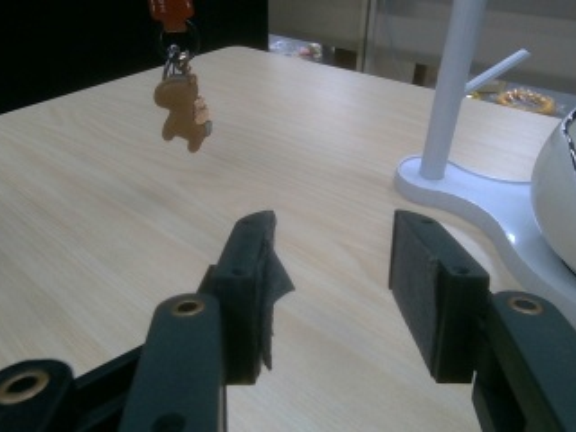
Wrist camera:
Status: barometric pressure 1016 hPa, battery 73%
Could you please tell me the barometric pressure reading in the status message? The barometric pressure reading is 1016 hPa.
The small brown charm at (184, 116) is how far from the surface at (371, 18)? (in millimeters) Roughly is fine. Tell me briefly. Roughly 1525 mm.
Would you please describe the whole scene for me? A pair of dark gripper jaws reaches over a light wood-grain tabletop. A brown animal-shaped charm hangs at the upper left, and a white stand with an upright pole and a rounded white object are on the right. Some blurry items are visible in the background beyond the table.
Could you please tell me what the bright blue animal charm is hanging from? The animal charm is actually brown, and it hangs from a metal ring with a reddish-orange piece above it.
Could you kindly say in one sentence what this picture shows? The picture shows an open dark gripper over a pale wooden table, with a hanging animal charm on one side and a white stand on the other.
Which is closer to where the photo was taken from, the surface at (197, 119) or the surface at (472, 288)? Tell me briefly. Should be the surface at (472, 288).
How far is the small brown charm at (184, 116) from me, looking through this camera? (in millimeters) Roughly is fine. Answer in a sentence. It's roughly 261 mm from the lens.
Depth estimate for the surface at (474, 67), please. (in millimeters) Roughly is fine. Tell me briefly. 1415 mm from the camera.
